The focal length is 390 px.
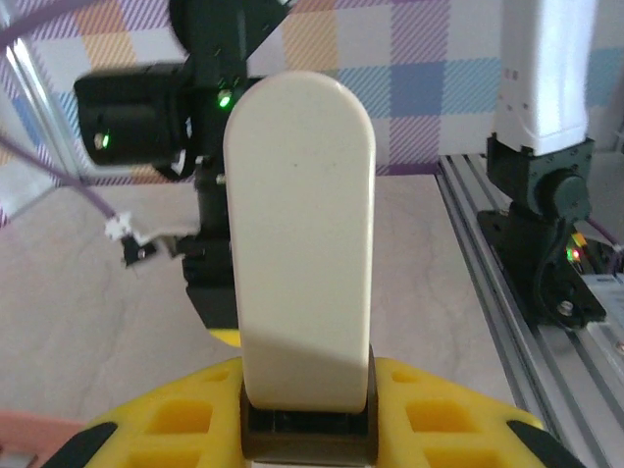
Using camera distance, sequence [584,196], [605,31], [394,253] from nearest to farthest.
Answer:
[584,196], [394,253], [605,31]

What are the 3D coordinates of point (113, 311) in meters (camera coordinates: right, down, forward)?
(-0.223, 0.087, 0.427)

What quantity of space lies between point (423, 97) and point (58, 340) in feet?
2.07

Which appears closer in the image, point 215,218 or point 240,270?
point 240,270

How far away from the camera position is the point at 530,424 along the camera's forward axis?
0.204 ft

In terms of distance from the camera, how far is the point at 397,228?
20.50 inches

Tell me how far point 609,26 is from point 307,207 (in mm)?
714

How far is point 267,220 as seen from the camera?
0.06 m

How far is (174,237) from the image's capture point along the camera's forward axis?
31.2 cm

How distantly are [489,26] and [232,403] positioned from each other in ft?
2.27

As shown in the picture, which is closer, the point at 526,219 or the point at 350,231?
the point at 350,231

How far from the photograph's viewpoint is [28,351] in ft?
1.27

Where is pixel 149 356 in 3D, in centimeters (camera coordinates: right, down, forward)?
(-15.7, 11.9, 36.8)

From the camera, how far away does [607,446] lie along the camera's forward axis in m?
0.27

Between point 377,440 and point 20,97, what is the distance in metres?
0.87

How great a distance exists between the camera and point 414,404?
0.226 ft

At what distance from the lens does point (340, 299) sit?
68 mm

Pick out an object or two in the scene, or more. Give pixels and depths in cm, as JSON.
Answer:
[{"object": "pale pink-and-white mini stapler", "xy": [298, 235], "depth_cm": 6.5}]
